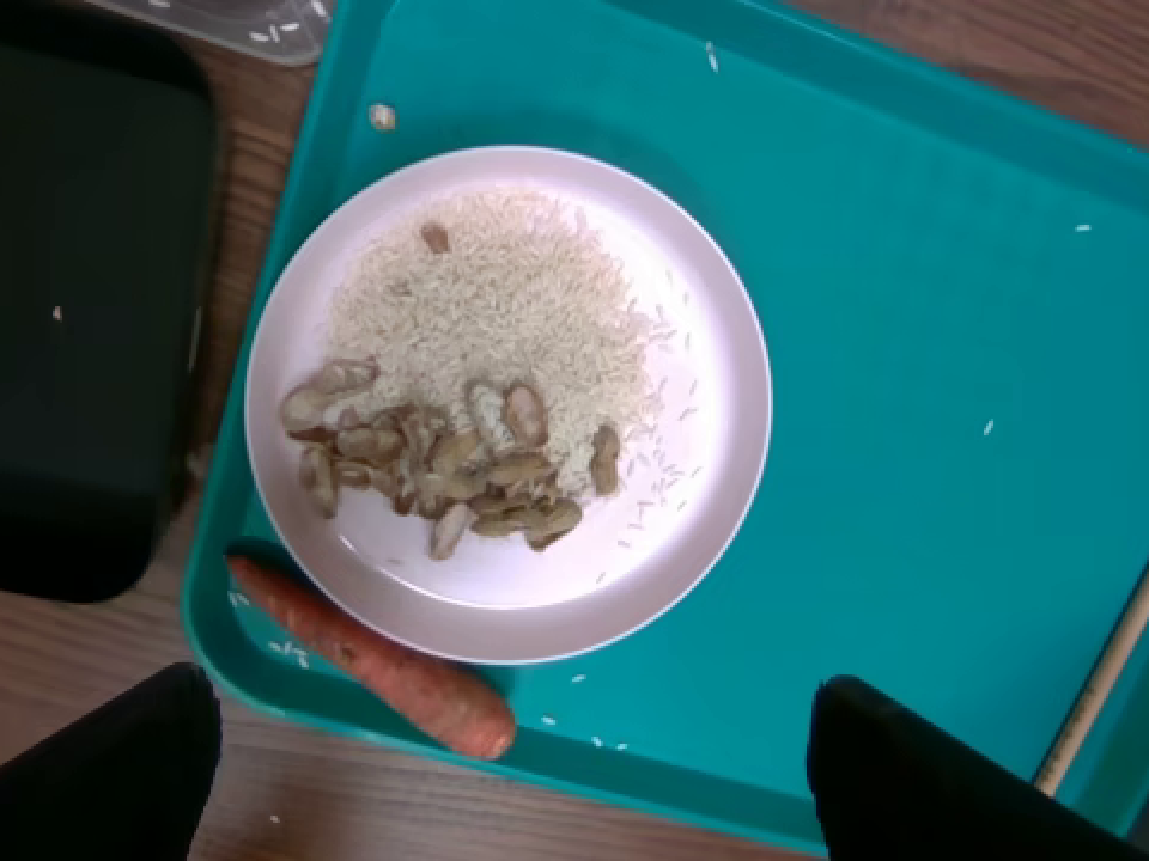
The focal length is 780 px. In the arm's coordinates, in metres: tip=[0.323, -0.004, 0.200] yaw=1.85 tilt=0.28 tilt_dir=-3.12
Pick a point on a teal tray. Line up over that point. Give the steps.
Teal tray: pixel (1011, 278)
Spot straight below the gripper: (474, 433)
Offset right in the image: about 0.207 m
Offset up in the image: about 0.057 m
Image right, in the arm's axes = (cos(yaw), sin(yaw)) = (cos(1.85), sin(1.85)) = (-0.276, 0.961)
Image up, in the arm's axes = (-sin(yaw), cos(yaw)) = (-0.961, -0.276)
Move = offset right * image right + offset up * image up = 0.207 * (-0.276, 0.961) + 0.057 * (-0.961, -0.276) = (-0.112, 0.183) m
Target = tip + move = (0.323, -0.004) + (-0.112, 0.183) = (0.211, 0.179) m
Distance to move = sqrt((-0.112)^2 + 0.183^2) = 0.215 m
Lined up already (within 0.02 m)? 0.215 >= 0.02, so no
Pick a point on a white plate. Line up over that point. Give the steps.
White plate: pixel (506, 606)
Spot straight below the gripper: (474, 433)
Offset right in the image: about 0.012 m
Offset up in the image: about -0.073 m
Image right, in the arm's axes = (cos(yaw), sin(yaw)) = (cos(1.85), sin(1.85)) = (-0.276, 0.961)
Image up, in the arm's axes = (-sin(yaw), cos(yaw)) = (-0.961, -0.276)
Move = offset right * image right + offset up * image up = 0.012 * (-0.276, 0.961) + (-0.073) * (-0.961, -0.276) = (0.067, 0.032) m
Target = tip + move = (0.323, -0.004) + (0.067, 0.032) = (0.390, 0.028) m
Distance to move = sqrt(0.067^2 + 0.032^2) = 0.074 m
Lined up already (within 0.02 m)? 0.074 >= 0.02, so no
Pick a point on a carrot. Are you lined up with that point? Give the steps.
Carrot: pixel (432, 692)
Spot straight below the gripper: (474, 433)
Offset right in the image: about -0.017 m
Offset up in the image: about -0.099 m
Image right, in the arm's axes = (cos(yaw), sin(yaw)) = (cos(1.85), sin(1.85)) = (-0.276, 0.961)
Image up, in the arm's axes = (-sin(yaw), cos(yaw)) = (-0.961, -0.276)
Move = offset right * image right + offset up * image up = -0.017 * (-0.276, 0.961) + (-0.099) * (-0.961, -0.276) = (0.100, 0.011) m
Target = tip + move = (0.323, -0.004) + (0.100, 0.011) = (0.423, 0.007) m
Distance to move = sqrt(0.100^2 + 0.011^2) = 0.101 m
Lined up (within 0.02 m)? 0.101 >= 0.02, so no
